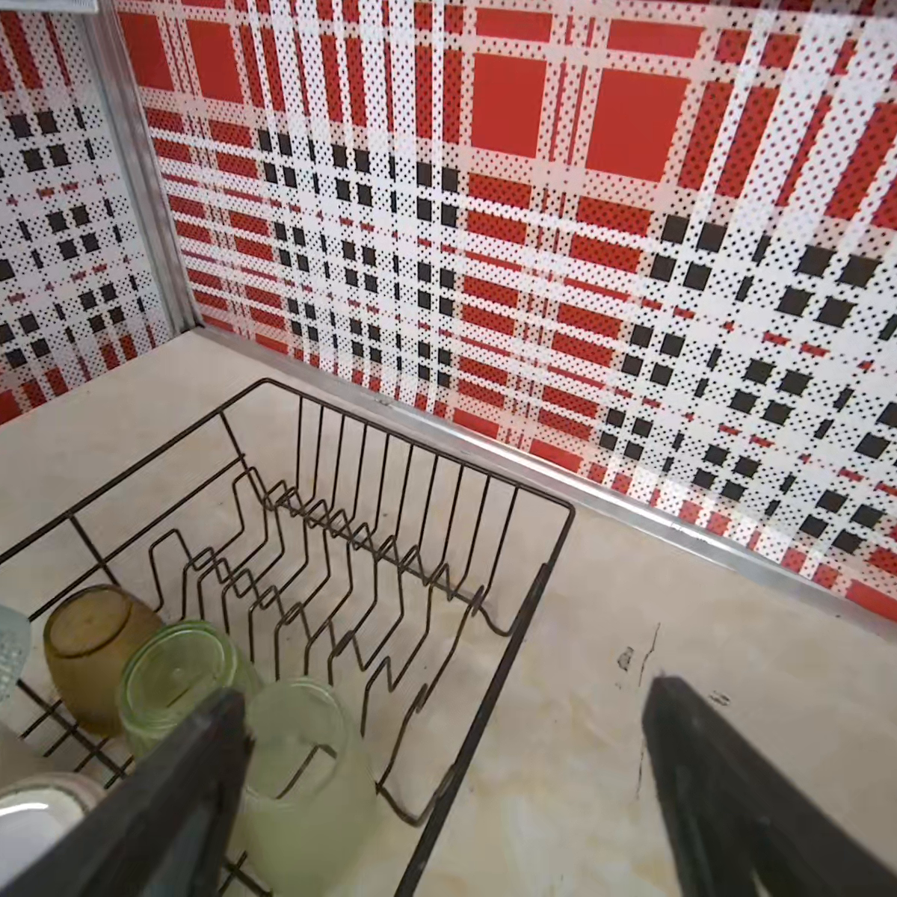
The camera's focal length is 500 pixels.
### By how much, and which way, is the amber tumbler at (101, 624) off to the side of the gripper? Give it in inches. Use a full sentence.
The lateral move that lines the hand up with the amber tumbler at (101, 624) is 8.5 in left.

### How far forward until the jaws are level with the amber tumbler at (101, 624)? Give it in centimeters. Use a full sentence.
The approach depth from the fingertips to the amber tumbler at (101, 624) is about 17.5 cm.

